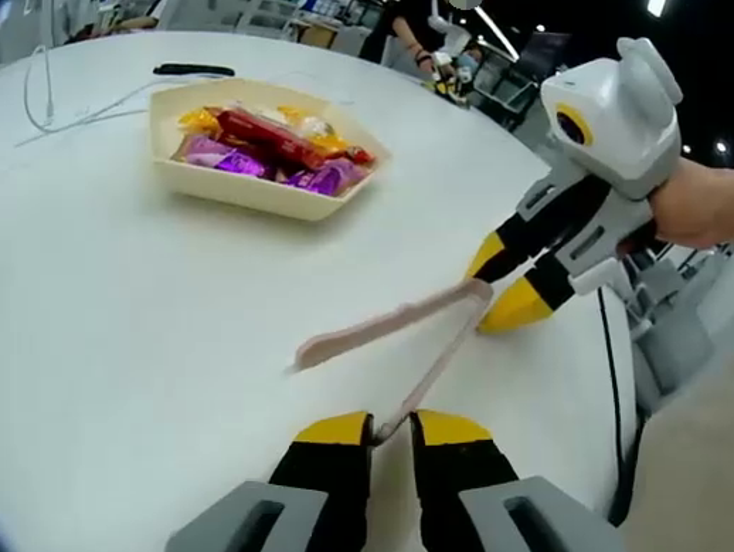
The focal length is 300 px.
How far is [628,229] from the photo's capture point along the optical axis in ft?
0.38

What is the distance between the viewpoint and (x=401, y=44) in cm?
111.0

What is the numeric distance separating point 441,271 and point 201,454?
0.642 ft

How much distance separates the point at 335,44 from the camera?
3367mm

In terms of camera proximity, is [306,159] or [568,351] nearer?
[306,159]

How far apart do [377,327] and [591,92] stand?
16.8 cm

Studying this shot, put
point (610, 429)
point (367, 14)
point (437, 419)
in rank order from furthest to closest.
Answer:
point (367, 14)
point (610, 429)
point (437, 419)

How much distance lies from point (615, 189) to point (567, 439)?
0.18 metres

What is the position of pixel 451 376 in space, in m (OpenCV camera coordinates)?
(0.048, 0.058, 0.162)

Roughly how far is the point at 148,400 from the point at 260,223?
0.12 metres

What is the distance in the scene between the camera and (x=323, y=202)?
0.552 feet

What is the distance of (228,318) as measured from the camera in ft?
0.42

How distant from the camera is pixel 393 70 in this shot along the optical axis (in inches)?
43.02

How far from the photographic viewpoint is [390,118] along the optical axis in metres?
0.46

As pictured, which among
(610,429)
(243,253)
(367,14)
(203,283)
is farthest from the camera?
(367,14)

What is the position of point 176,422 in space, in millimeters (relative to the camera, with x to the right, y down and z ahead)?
(-75, 56, 89)

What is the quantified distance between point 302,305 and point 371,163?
0.518ft

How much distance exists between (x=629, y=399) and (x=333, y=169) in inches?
15.77

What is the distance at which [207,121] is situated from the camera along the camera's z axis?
17.6 cm

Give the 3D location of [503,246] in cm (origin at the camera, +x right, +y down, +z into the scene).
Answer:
(9.4, -2.0, 19.2)

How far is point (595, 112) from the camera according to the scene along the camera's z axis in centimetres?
9.6

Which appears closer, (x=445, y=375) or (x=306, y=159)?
(x=445, y=375)

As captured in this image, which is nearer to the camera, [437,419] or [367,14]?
[437,419]
